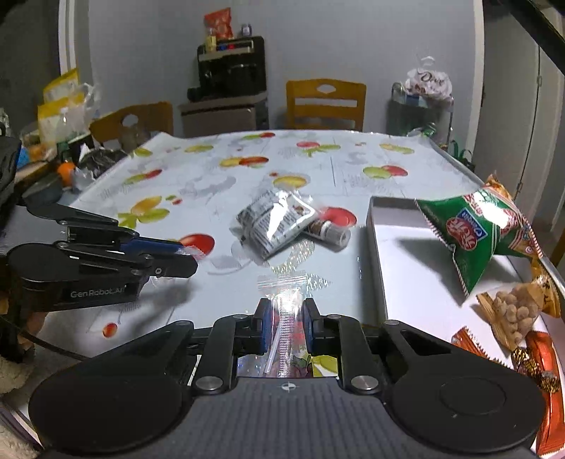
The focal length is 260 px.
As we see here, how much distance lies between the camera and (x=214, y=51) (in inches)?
45.64

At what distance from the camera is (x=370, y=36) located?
1112 millimetres

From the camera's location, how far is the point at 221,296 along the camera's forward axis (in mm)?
235

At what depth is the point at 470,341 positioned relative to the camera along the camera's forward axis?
150 millimetres

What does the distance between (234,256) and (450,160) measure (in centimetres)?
49.7

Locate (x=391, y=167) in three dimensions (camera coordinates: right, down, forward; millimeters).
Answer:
(203, -147, 481)

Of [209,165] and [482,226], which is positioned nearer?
[482,226]

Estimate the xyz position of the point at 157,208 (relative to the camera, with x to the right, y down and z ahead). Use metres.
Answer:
(-0.211, -0.054, 0.385)

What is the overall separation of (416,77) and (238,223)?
4.374ft

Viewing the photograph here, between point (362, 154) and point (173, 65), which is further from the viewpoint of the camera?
point (173, 65)

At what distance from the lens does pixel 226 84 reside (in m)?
1.285

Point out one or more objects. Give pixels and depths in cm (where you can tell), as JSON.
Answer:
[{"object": "grey tray", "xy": [398, 254], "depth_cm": 26.4}, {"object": "green chip bag", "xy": [473, 233], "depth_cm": 20.0}, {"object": "clear wrapper", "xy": [287, 310]}]

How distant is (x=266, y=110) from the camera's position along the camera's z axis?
1.405m

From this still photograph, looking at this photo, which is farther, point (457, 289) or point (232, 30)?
point (232, 30)

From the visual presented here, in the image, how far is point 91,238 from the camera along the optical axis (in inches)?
6.82

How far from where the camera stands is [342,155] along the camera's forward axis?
54.0 centimetres

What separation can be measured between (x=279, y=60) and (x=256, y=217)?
1429 mm

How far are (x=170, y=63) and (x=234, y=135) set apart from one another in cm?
119.4
